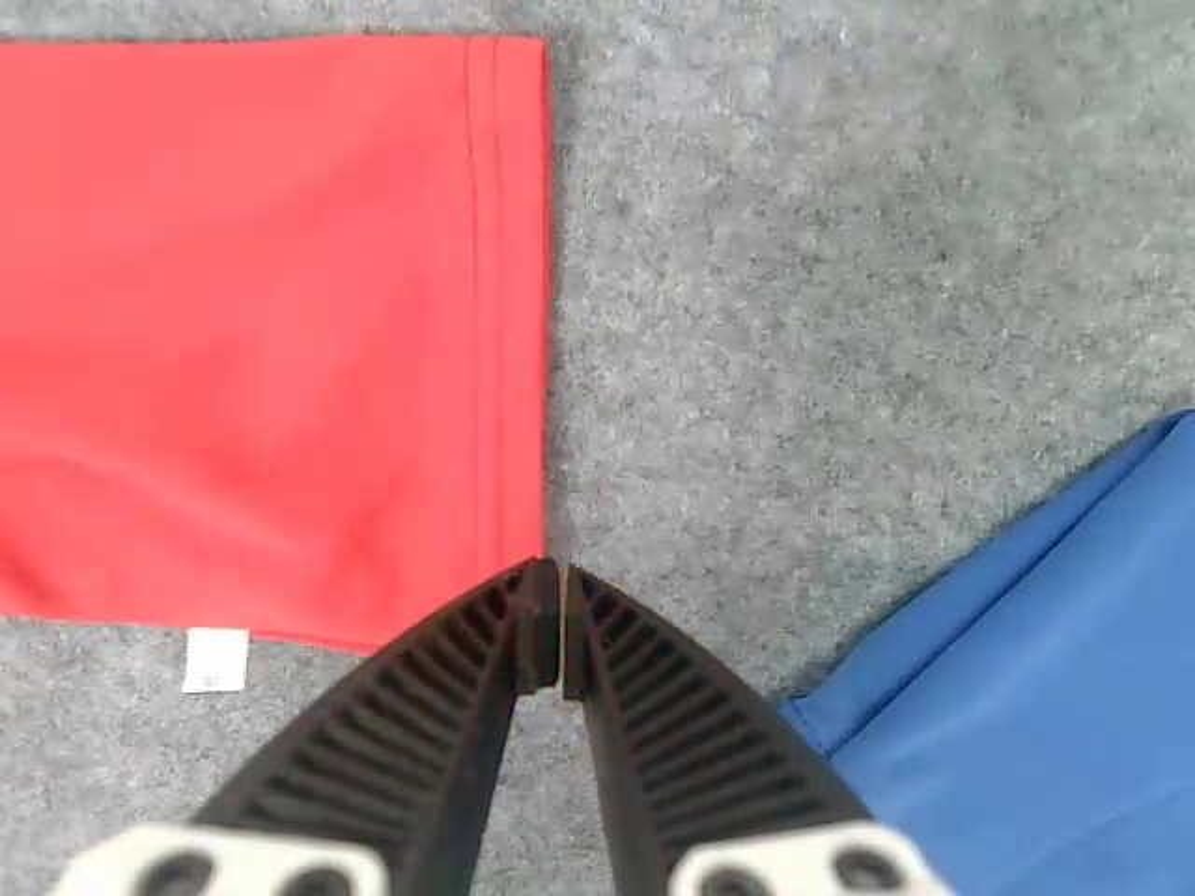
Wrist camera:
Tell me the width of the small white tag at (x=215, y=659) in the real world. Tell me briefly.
About 1.6 centimetres, judging by the image.

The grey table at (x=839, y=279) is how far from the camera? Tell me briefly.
Approximately 23.2 centimetres.

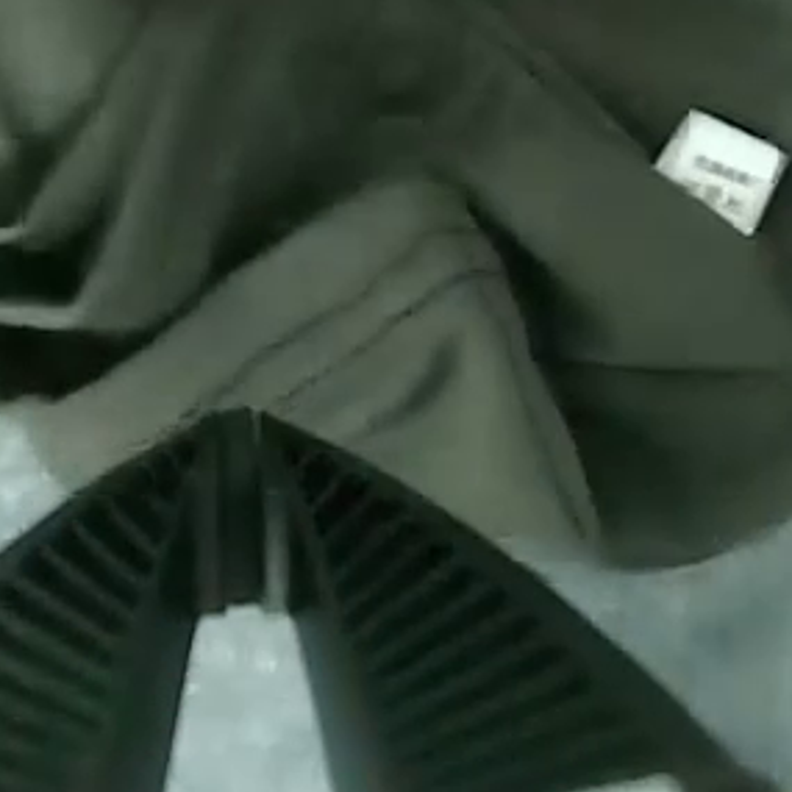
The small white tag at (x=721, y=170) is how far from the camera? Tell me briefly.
Approximately 17.5 centimetres.

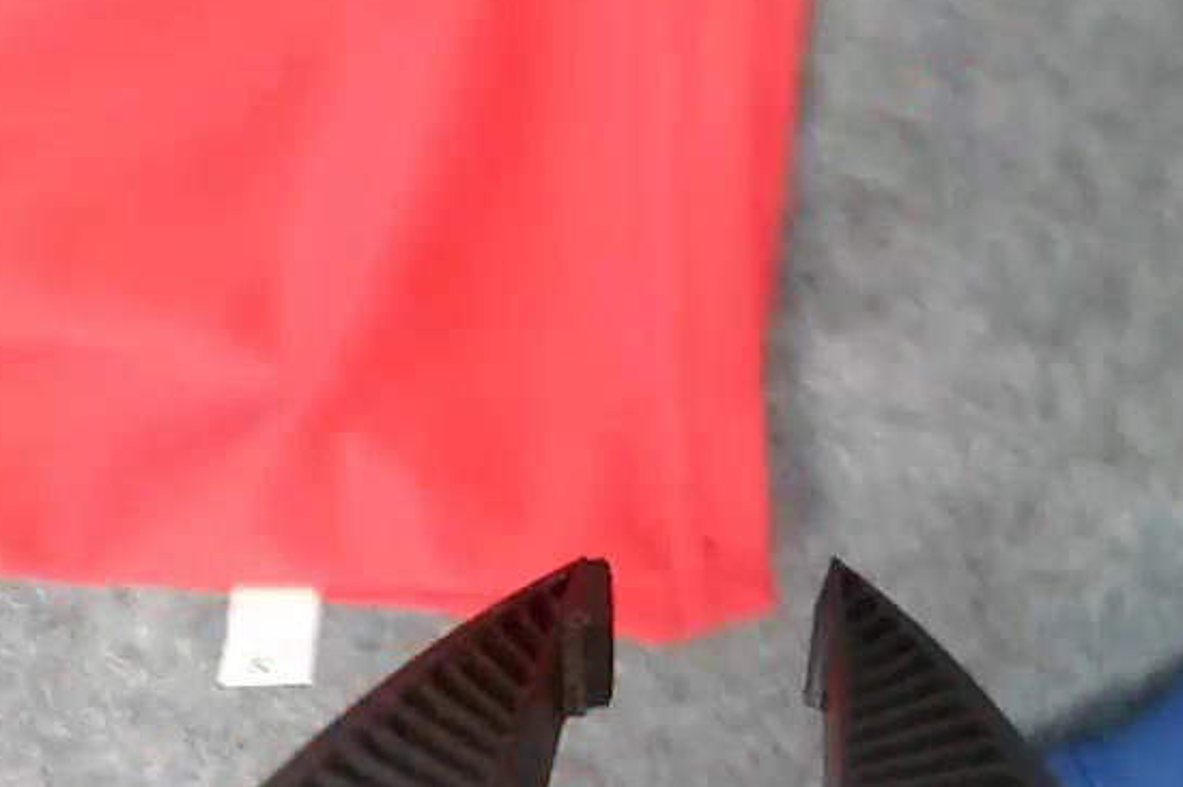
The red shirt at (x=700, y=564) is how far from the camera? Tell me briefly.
Approximately 18.0 centimetres.

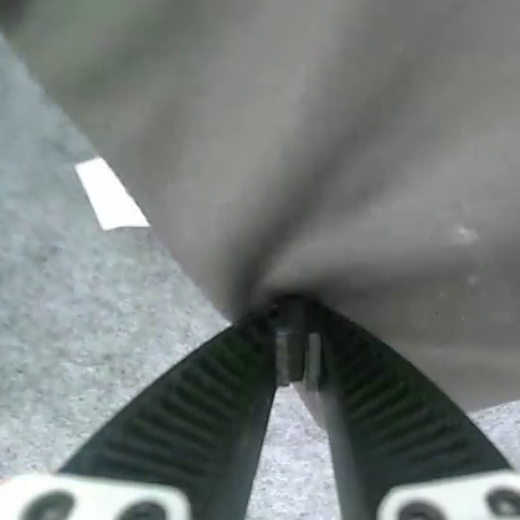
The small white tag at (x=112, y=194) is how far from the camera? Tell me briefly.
Approximately 12.4 centimetres.

